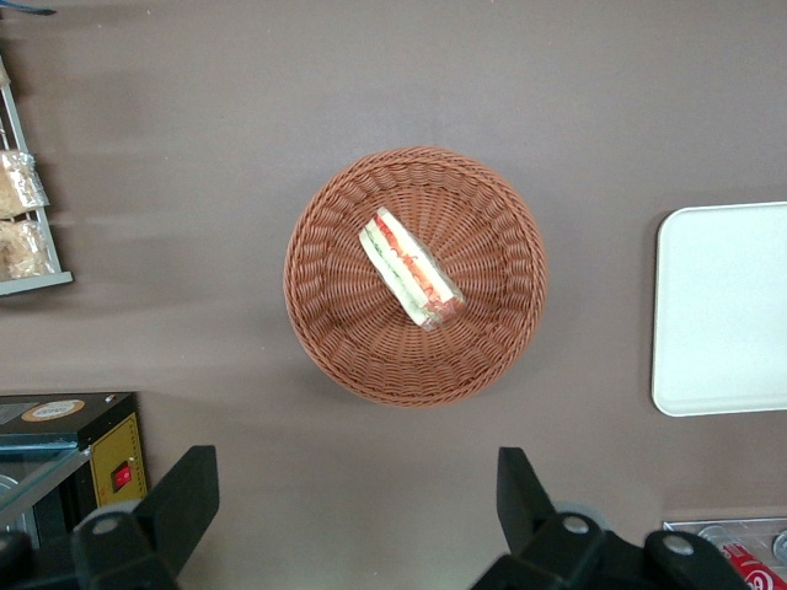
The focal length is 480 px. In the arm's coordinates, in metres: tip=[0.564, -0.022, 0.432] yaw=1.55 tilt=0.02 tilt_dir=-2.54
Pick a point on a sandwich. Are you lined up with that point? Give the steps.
Sandwich: pixel (408, 266)
Where the gripper would land: (388, 292)
Offset right in the picture: about 0.023 m
Offset up in the picture: about 0.038 m
Picture right, in the arm's axes = (cos(yaw), sin(yaw)) = (cos(1.55), sin(1.55)) = (0.021, 1.000)
Picture up, in the arm's axes = (-sin(yaw), cos(yaw)) = (-1.000, 0.021)
Move = offset right * picture right + offset up * picture up = 0.023 * (0.021, 1.000) + 0.038 * (-1.000, 0.021) = (-0.038, 0.024) m
Target = tip + move = (0.564, -0.022) + (-0.038, 0.024) = (0.526, 0.002) m
Distance to move = sqrt((-0.038)^2 + 0.024^2) = 0.045 m
Lined up (within 0.02 m)? 0.045 >= 0.02, so no
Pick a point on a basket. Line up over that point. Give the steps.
Basket: pixel (333, 333)
Where the gripper would land: (388, 292)
Offset right in the picture: about -0.066 m
Offset up in the picture: about -0.049 m
Picture right, in the arm's axes = (cos(yaw), sin(yaw)) = (cos(1.55), sin(1.55)) = (0.021, 1.000)
Picture up, in the arm's axes = (-sin(yaw), cos(yaw)) = (-1.000, 0.021)
Move = offset right * picture right + offset up * picture up = -0.066 * (0.021, 1.000) + (-0.049) * (-1.000, 0.021) = (0.048, -0.067) m
Target = tip + move = (0.564, -0.022) + (0.048, -0.067) = (0.612, -0.089) m
Distance to move = sqrt(0.048^2 + (-0.067)^2) = 0.082 m
Lined up before the move (within 0.02 m)? 0.082 >= 0.02, so no
